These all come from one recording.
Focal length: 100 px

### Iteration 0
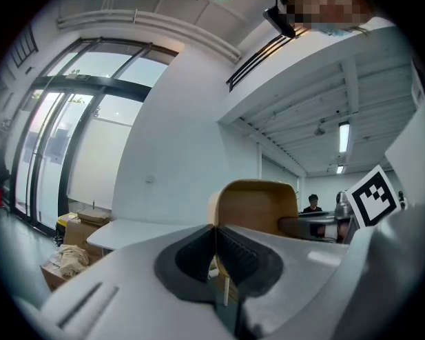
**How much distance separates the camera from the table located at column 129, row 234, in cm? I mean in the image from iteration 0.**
Approximately 61 centimetres.

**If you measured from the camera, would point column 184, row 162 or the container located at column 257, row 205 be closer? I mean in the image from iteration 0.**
Closer: the container located at column 257, row 205


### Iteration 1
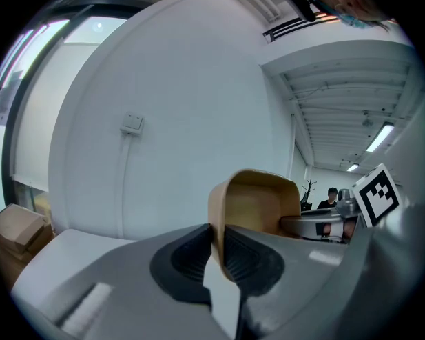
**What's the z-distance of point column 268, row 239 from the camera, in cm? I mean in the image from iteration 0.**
About 6 centimetres from the camera.

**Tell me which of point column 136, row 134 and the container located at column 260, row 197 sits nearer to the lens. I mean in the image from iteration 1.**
Looks like the container located at column 260, row 197.


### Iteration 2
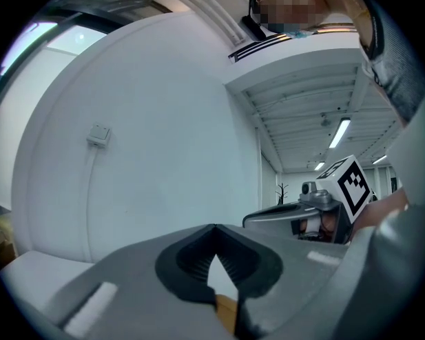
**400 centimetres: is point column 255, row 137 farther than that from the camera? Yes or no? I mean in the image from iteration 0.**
no

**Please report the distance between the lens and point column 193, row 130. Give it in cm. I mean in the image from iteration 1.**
It's 50 centimetres away.

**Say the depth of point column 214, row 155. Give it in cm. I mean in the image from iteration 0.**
It's roughly 154 centimetres from the lens.

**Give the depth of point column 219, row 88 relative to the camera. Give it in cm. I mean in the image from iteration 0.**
The depth is 185 centimetres.

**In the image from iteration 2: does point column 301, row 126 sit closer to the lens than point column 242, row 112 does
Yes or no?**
no

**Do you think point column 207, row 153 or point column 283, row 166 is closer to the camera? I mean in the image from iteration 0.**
Looks like point column 207, row 153.

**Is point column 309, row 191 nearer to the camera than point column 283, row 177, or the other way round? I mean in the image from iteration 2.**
That's point column 309, row 191.

